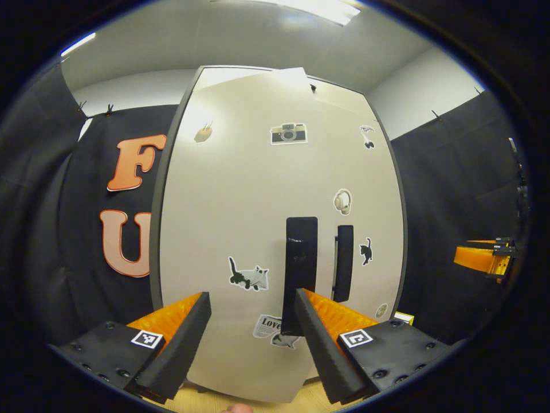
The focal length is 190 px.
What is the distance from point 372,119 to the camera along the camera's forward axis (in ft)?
1.413

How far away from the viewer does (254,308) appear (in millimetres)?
235

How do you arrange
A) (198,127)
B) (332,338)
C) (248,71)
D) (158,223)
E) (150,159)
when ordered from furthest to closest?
(150,159)
(248,71)
(198,127)
(158,223)
(332,338)

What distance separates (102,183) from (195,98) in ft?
2.206

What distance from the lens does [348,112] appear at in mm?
412

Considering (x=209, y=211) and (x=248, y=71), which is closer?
(x=209, y=211)

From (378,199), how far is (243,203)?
0.934ft

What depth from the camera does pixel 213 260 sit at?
0.243 m

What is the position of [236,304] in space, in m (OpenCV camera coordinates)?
(-0.053, 0.165, 0.233)

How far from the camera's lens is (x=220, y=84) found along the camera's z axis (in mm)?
344

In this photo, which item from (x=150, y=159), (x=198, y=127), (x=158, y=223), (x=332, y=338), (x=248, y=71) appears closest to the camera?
(x=332, y=338)

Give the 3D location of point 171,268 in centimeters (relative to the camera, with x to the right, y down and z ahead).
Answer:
(-15.2, 10.6, 22.8)

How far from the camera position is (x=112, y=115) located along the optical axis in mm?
611

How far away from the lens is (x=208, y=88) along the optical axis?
0.334 m

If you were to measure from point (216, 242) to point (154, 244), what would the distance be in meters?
0.100

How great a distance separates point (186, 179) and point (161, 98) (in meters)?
1.089

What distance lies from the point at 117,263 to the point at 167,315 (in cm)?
77.0

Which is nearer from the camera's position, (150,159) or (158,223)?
(158,223)

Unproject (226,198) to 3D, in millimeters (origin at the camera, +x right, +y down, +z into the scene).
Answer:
(-74, -13, 268)

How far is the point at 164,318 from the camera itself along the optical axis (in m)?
0.083

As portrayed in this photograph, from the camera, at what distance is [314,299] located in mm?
133

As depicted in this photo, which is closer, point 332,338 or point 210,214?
point 332,338

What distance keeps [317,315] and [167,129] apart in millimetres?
1001
